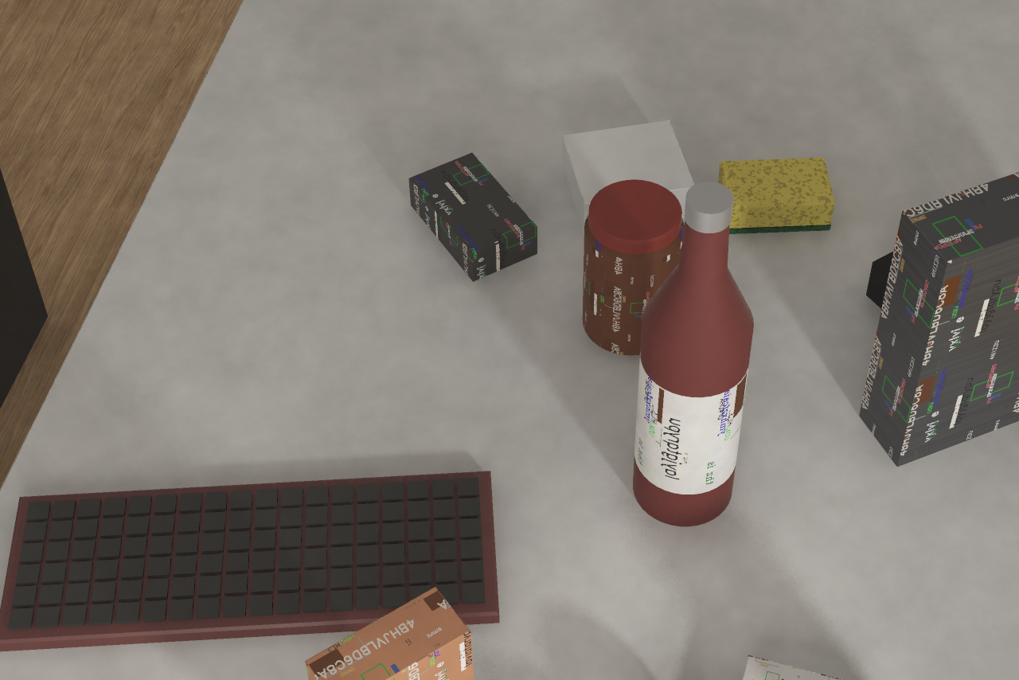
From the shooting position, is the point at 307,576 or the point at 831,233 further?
the point at 831,233

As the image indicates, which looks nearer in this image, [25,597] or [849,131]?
[25,597]

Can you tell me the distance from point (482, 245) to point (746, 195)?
0.235m

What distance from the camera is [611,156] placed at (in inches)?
58.91

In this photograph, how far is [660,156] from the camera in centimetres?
149.5

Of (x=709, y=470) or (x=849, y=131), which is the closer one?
(x=709, y=470)

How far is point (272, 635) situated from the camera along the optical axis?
121.1 cm

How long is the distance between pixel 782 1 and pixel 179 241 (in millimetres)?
654

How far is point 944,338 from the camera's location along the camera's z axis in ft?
3.948

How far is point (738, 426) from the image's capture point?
1.214m

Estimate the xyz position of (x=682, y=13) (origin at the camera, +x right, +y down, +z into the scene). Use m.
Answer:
(0.173, -0.325, 1.691)

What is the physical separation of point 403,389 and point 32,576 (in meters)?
0.322

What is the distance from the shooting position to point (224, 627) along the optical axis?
3.945ft

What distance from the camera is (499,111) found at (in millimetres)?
1596

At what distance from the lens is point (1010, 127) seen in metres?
1.568

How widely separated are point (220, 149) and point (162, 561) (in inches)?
18.59

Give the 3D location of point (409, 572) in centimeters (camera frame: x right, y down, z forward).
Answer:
(-7.2, 16.9, 122.7)
